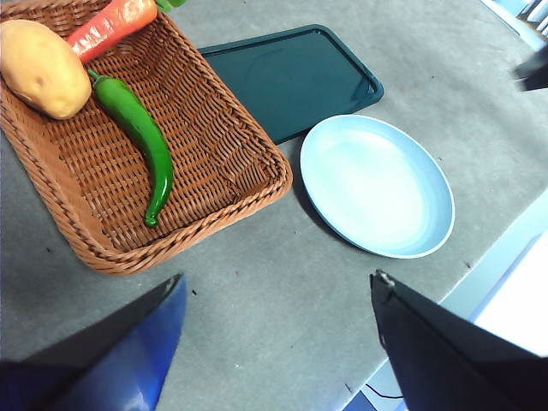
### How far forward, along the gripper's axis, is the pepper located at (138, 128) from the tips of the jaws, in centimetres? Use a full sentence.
Counting only the direction the gripper points, the pepper located at (138, 128) is ahead of the jaw tips by 25.3 cm.

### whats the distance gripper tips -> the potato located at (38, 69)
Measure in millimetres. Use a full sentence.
Measured from the fingertips, the potato located at (38, 69) is 316 mm away.

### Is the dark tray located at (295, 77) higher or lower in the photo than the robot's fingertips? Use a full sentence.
The dark tray located at (295, 77) is higher in the photo.

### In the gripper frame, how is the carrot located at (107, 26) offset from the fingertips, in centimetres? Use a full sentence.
The hand-frame displacement from the fingertips to the carrot located at (107, 26) is 17.2 cm left, 10.3 cm up and 31.1 cm forward.

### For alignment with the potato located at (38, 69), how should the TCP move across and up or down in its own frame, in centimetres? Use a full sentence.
To line the gripper up with the potato located at (38, 69) in its own frame, it should move 20.3 cm left and 6.4 cm up.

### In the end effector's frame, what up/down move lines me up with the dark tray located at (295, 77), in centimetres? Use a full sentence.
For the arm to point straight at the dark tray located at (295, 77), its up/down shift in gripper coordinates is 5.0 cm up.

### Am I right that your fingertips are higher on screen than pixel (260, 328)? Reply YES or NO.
YES.

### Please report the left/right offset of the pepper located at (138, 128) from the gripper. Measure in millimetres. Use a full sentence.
The off-center distance of the pepper located at (138, 128) from the gripper centerline is 133 mm left.

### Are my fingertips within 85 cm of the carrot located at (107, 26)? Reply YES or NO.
YES

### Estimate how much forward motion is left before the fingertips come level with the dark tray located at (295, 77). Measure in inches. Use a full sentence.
The forward offset of the dark tray located at (295, 77) from the gripper's fingertips along the tool axis is 17.4 in.

